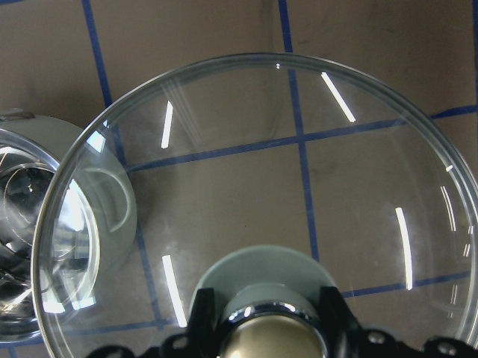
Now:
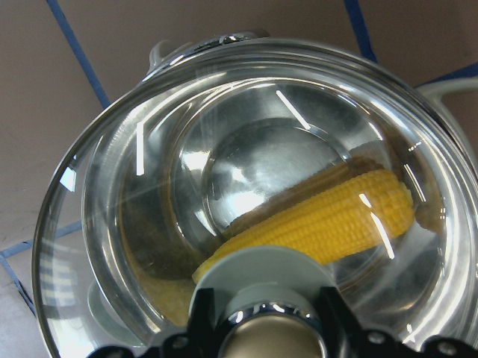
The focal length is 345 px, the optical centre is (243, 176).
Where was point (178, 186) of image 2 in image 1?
out of view
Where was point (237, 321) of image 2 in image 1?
moved
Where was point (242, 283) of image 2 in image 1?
moved
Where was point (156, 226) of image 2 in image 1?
out of view
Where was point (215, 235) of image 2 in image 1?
out of view
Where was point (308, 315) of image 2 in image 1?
moved
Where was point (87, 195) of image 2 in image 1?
out of view
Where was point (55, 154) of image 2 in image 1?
out of view
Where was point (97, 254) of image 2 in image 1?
out of view
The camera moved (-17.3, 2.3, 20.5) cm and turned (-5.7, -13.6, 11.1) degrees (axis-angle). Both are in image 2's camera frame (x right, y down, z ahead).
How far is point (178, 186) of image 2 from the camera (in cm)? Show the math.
Match in image 1: out of view, so can't triangulate
Estimated depth ≈ 27.3 cm
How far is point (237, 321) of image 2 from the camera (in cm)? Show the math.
Match in image 1: it moved, so can't triangulate
Estimated depth ≈ 13.2 cm
